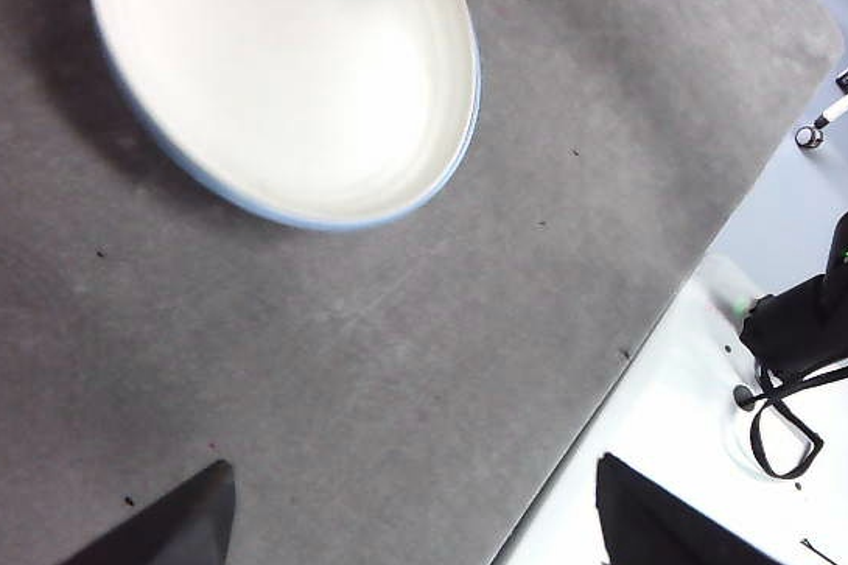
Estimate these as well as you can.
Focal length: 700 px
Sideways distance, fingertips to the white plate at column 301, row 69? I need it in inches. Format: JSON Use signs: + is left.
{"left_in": 2.8}
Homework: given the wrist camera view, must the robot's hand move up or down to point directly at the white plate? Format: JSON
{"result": "up"}
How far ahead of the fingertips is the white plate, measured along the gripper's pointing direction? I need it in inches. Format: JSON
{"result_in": 13.5}
